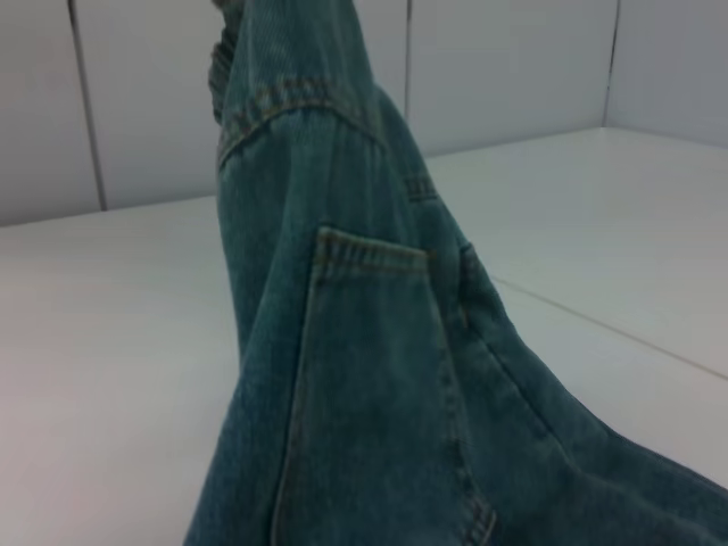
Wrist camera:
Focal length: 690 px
- in the picture how much farther away point <50, 134> is than point <573, 374>
Reply in plain English.
- It's 267 mm deeper.
- Tell me how far into the scene point <75, 286> sits, measured from the camera. Reply in plain English.
- 525 mm or so.
- Please determine how far apart point <593, 337> and point <50, 134> are. Reply in plain English.
- About 533 mm, straight-line.
- How far off is point <29, 511> from whoever took this picture? Reply in plain English.
- About 297 mm from the camera.
- How far away from the viewer does point <593, 337> sit? Reply in plain English.
- Maybe 446 mm.
- Find the depth of point <668, 248>. Reply in plain English.
- I'd estimate 603 mm.
- what's the real distance point <75, 286> to point <56, 107>
Reply in plain English.
- 230 mm or so.
